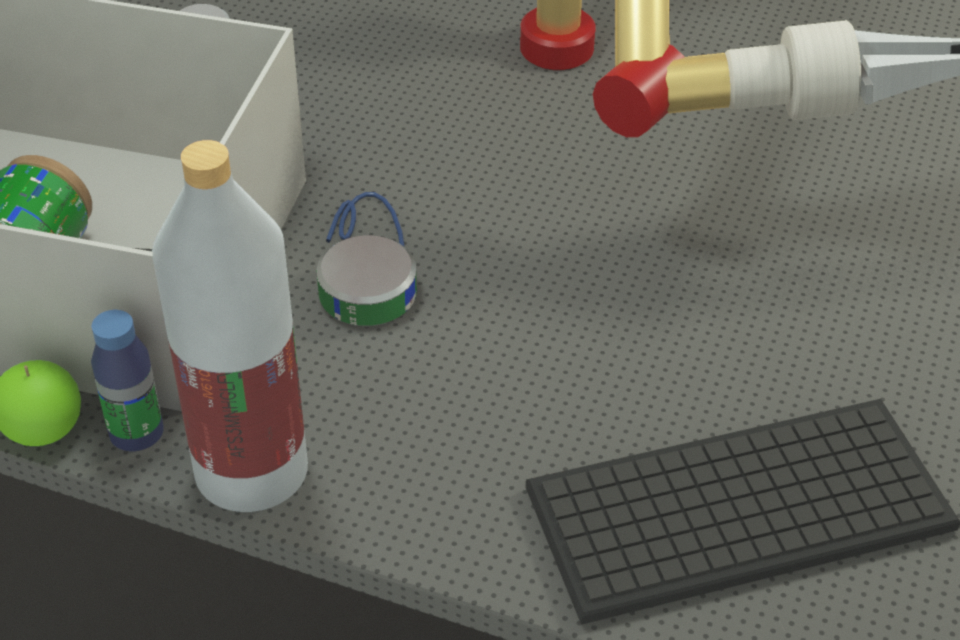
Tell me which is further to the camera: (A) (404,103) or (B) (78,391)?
(A) (404,103)

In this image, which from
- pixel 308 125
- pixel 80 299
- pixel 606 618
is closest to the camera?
pixel 606 618

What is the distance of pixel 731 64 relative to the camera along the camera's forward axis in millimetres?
1262

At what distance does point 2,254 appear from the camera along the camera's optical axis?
1158 mm

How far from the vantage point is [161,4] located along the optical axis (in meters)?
1.650

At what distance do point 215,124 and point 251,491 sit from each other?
414 mm

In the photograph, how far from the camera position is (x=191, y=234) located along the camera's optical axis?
0.994m

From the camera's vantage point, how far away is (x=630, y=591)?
1103 millimetres

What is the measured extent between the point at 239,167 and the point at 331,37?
396 millimetres

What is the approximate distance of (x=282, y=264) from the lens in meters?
1.035

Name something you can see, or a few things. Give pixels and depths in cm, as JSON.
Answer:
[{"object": "keyboard", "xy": [736, 509], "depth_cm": 115.5}, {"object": "can", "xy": [367, 280], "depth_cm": 129.8}]

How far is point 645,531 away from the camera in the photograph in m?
1.137

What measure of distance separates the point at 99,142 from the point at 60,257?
352 mm

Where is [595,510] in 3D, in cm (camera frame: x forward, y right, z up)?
(115.4, 8.7, -14.3)

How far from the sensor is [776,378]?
1271mm

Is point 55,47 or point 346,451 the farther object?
point 55,47

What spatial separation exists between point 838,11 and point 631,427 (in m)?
0.650

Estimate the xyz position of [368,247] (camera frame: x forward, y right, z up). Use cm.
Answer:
(132.8, -9.6, 6.3)
